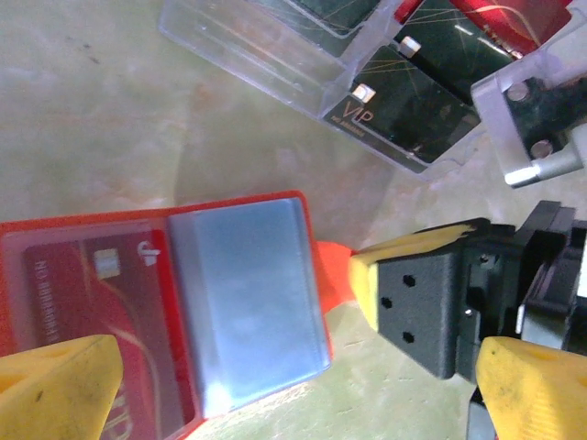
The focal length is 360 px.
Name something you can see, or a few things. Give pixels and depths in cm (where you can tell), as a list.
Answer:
- bluish plastic sleeve (248, 293): 17.1 cm
- clear tray (257, 55)

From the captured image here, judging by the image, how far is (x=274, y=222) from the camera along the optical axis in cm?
18.1

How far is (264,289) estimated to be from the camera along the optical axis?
0.175 m

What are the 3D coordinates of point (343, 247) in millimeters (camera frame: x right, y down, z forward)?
(28, 16, 201)

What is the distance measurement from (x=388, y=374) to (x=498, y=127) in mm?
170

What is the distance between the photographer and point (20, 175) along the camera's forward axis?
5.87 inches

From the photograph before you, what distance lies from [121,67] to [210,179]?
67 mm

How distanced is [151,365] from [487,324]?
0.448 feet

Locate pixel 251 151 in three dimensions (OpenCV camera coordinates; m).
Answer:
(-0.023, -0.038, 0.200)

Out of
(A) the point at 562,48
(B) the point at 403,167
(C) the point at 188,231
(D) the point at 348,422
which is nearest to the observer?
(A) the point at 562,48

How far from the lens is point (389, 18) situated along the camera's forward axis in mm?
187

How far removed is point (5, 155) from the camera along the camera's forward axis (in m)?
0.147

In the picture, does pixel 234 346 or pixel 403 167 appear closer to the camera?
pixel 234 346

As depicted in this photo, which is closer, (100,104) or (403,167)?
(100,104)

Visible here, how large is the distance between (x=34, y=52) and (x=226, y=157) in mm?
94

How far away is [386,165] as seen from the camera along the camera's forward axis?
24.7cm

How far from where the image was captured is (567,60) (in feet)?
0.337

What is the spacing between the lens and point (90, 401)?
8.0 cm
